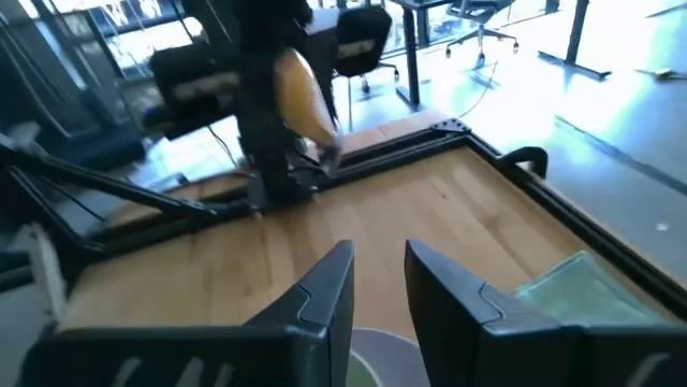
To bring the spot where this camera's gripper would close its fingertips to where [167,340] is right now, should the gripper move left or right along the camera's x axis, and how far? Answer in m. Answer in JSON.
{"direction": "left", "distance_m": 0.029}

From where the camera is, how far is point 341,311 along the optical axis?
0.234ft

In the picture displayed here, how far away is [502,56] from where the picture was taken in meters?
3.747

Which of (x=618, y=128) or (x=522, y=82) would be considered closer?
(x=618, y=128)

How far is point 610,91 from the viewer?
9.013ft

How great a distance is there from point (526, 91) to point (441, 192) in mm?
2925

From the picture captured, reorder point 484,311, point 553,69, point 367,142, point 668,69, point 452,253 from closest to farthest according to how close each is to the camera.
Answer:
point 484,311
point 452,253
point 367,142
point 668,69
point 553,69

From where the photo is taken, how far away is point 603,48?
3.285m

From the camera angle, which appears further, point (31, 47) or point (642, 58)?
point (642, 58)

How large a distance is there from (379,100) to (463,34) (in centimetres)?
145.4

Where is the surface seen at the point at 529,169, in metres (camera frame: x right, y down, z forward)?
(0.310, -0.044, 0.589)

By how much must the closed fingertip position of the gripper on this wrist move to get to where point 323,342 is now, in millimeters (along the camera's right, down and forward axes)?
(-14, 4, -56)

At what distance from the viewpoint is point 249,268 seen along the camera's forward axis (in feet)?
1.766

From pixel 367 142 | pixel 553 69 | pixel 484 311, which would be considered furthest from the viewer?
pixel 553 69

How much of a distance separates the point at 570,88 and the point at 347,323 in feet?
11.581

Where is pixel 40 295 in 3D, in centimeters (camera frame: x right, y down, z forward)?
(-45.7, 14.9, 51.5)

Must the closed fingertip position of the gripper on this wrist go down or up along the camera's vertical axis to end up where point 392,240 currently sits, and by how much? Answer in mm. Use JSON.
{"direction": "down", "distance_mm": 50}

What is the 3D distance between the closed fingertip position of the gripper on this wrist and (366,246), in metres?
0.426

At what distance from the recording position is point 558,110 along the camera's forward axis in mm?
2679

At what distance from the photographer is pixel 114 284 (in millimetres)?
561

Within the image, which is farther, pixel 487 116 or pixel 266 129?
pixel 487 116

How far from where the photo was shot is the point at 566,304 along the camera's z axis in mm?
394

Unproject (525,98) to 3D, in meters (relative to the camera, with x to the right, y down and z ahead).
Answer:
(1.508, -0.815, 2.930)

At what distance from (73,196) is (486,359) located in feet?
2.355

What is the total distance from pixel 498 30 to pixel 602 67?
3.830 ft

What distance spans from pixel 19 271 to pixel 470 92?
3265mm

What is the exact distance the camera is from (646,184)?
74.52 inches
